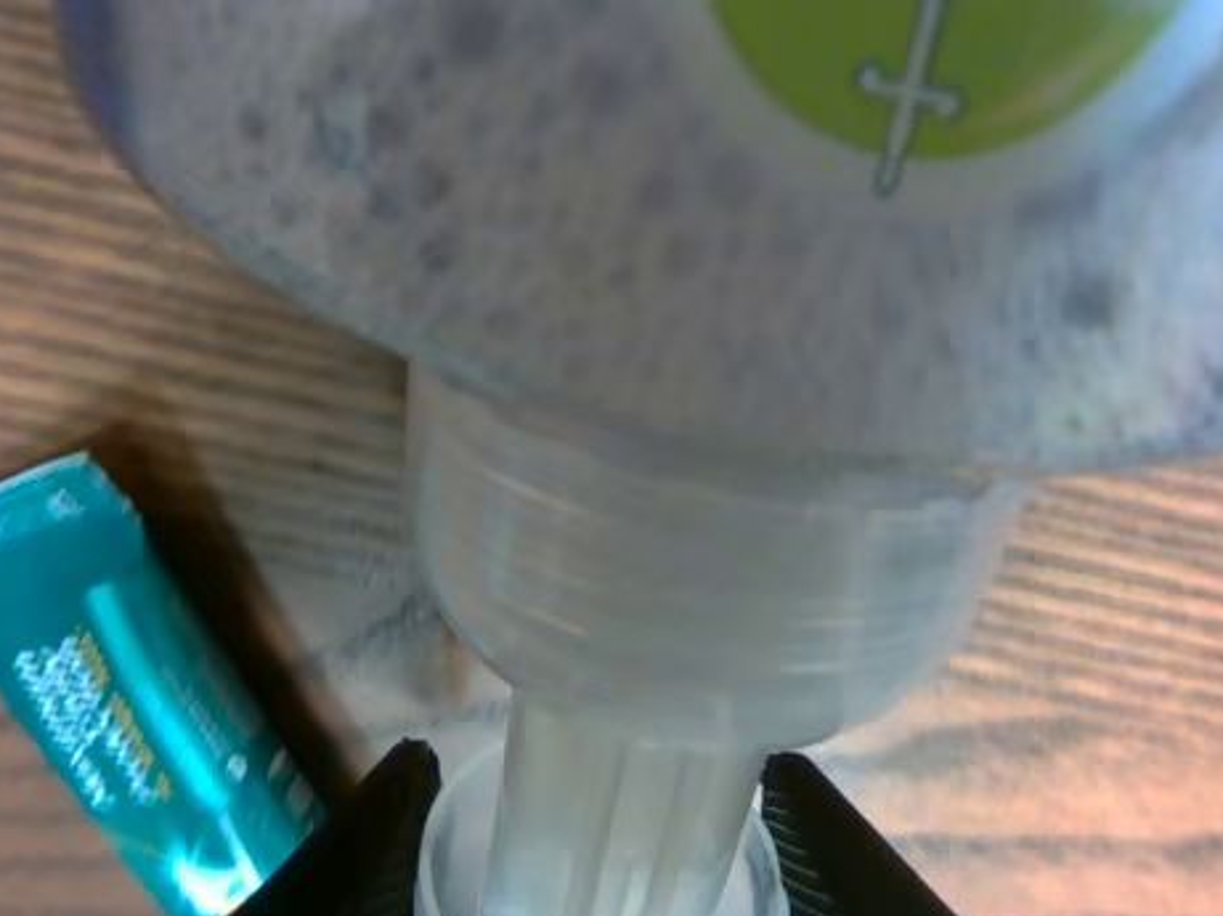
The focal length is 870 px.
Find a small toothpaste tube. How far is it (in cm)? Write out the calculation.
Pixel: (30, 558)
Edge pixels: (36, 739), (191, 614)
Size in pixels = √((191 − 36)² + (739 − 614)²) = 199 px
Physical size ≈ 2.2 cm
Depth = focal length × physical size / size in pixels = 870 × 2.2 / 199 = 9.6 cm
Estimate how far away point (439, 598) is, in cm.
9.6
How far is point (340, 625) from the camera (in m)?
0.102
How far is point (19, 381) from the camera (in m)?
0.090
